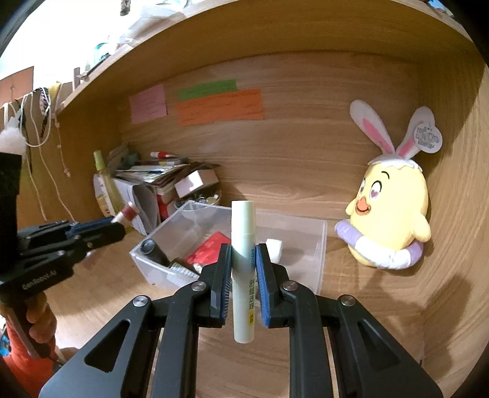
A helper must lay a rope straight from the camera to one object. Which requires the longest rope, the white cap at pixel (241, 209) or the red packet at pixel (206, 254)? the red packet
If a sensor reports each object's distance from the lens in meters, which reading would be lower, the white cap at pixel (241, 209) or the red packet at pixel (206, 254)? the white cap
